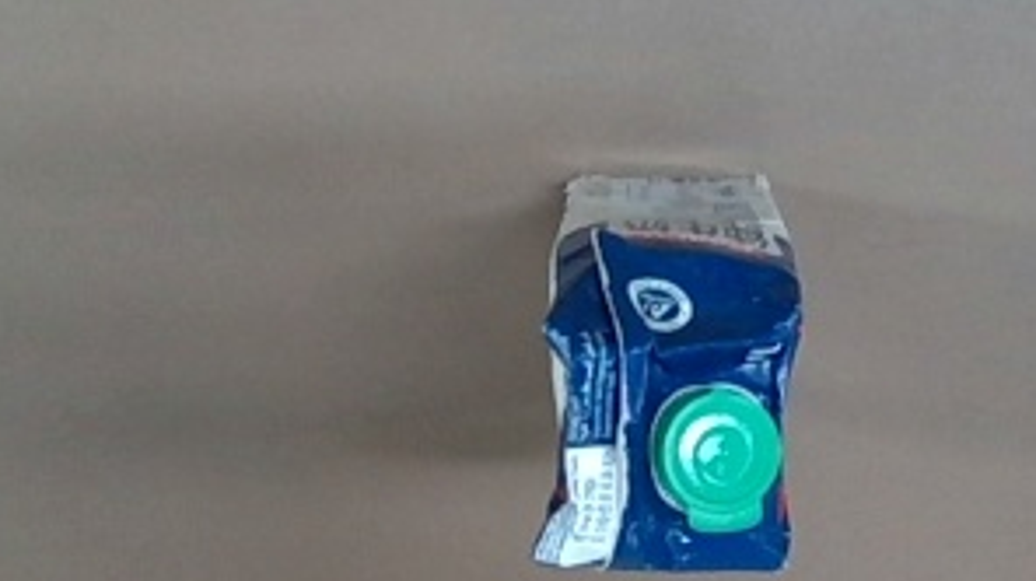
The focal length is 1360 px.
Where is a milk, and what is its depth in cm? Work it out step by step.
Pixel: (673, 379)
Edge pixels: (552, 364), (793, 376)
Apparent size = √((793 − 552)² + (376 − 364)²) = 241 px
Physical size ≈ 6.2 cm
Distance from the camera = focal length × physical size ÷ apparent size = 1360 × 6.2 ÷ 241 = 35.0 cm
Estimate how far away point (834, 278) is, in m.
0.519
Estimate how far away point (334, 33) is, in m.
0.496
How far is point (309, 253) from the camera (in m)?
0.523
